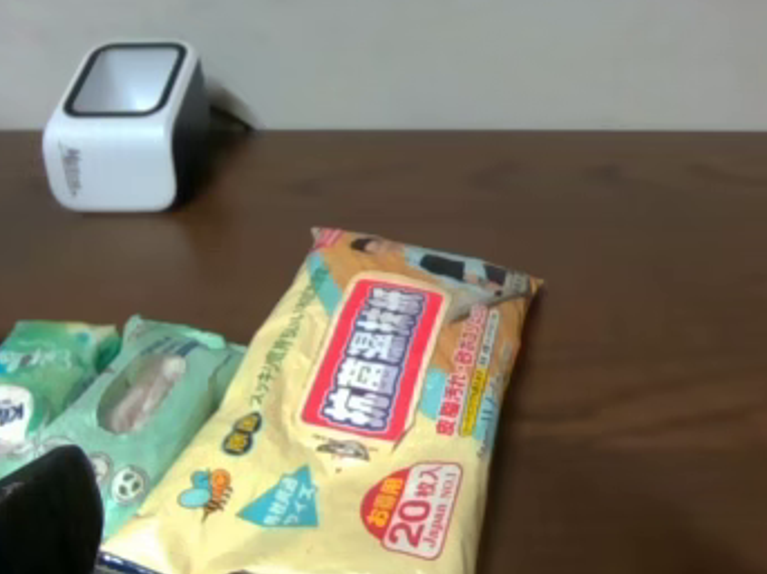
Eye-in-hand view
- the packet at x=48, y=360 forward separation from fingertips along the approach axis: 0.192 metres
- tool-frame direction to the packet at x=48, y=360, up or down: down
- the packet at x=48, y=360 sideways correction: left 0.178 metres
